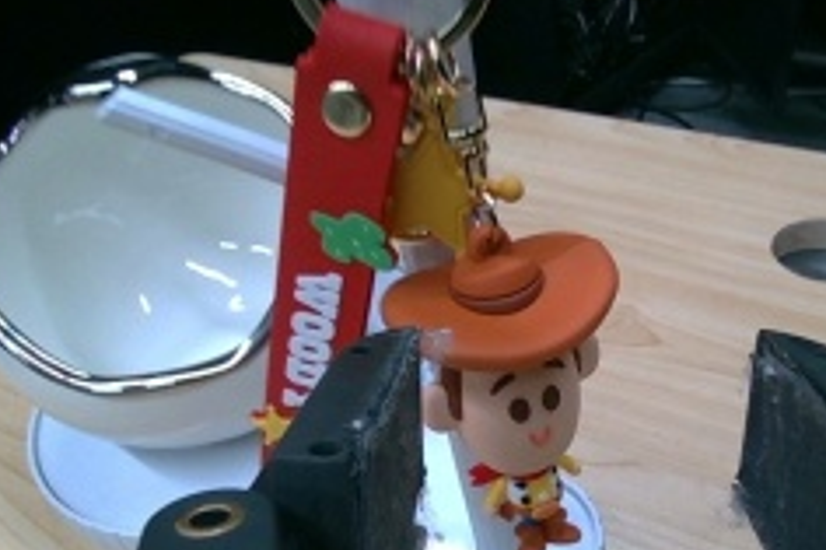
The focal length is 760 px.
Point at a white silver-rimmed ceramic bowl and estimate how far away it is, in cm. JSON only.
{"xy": [113, 232], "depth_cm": 28.9}
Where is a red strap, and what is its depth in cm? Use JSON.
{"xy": [337, 162], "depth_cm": 12.2}
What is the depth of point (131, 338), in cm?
29.1
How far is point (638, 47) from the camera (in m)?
1.742
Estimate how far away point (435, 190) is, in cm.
12.9
